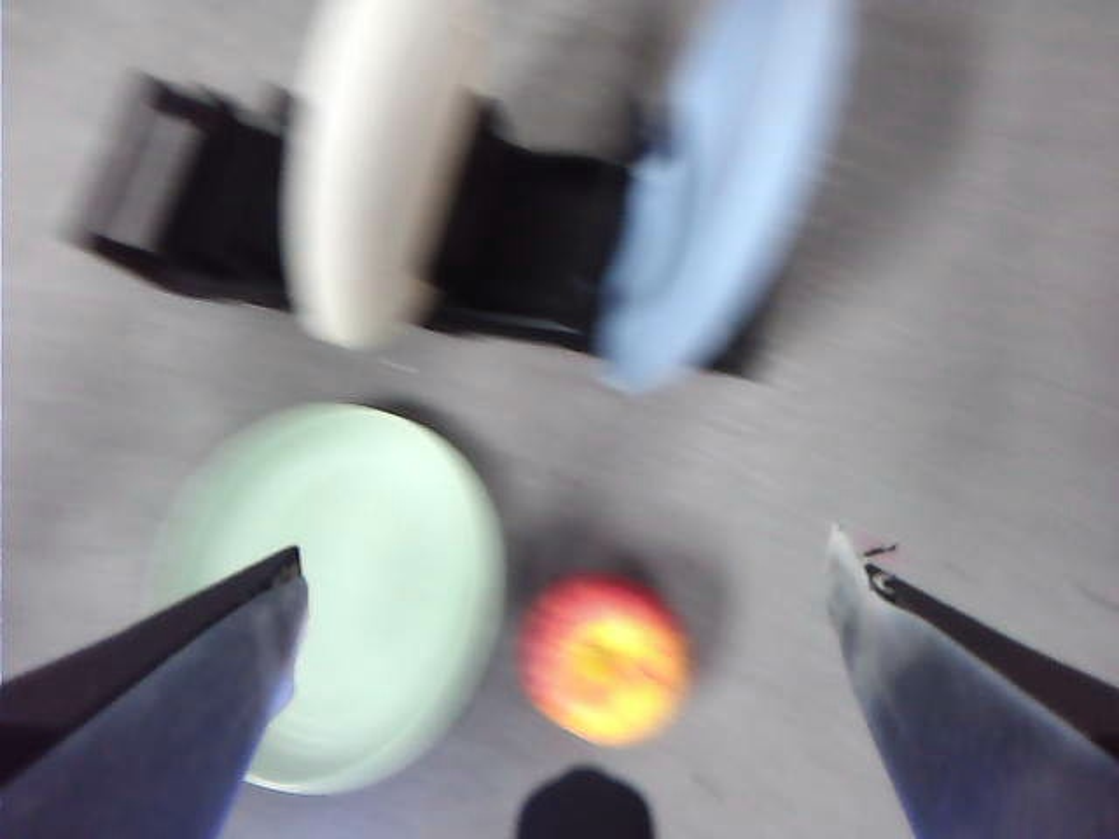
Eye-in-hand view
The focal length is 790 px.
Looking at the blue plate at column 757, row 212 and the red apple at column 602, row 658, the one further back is the red apple.
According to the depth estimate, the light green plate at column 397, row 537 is 43.2cm from the camera.
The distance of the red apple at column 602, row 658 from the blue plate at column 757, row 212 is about 18.9cm.
